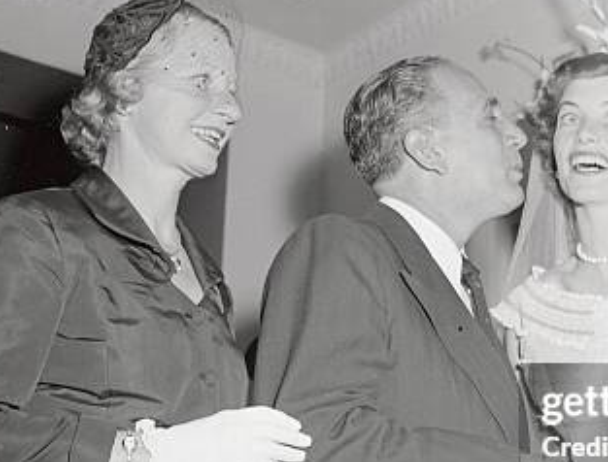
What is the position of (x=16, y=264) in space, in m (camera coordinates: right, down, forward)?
(-0.33, 0.04, 1.72)

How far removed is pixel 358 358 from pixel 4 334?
0.39 metres

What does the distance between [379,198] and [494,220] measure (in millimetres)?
136

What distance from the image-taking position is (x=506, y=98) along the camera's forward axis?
68.6 inches

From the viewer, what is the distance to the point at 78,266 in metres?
1.70

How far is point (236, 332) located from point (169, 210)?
0.17 meters

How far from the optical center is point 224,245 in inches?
68.5

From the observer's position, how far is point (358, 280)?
66.2 inches

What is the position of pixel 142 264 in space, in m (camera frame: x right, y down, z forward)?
(-0.18, 0.04, 1.72)

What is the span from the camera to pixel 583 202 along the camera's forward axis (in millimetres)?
1711

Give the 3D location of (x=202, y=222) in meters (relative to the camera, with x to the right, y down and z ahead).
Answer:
(-0.12, -0.01, 1.75)

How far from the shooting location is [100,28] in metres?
1.78

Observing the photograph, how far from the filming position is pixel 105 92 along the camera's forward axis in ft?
5.82

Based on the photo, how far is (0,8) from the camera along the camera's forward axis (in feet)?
5.93

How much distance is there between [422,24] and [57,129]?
1.46 ft

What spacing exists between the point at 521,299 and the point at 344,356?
0.73 ft

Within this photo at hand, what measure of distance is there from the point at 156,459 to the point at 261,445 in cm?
12

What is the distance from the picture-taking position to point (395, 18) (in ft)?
5.81
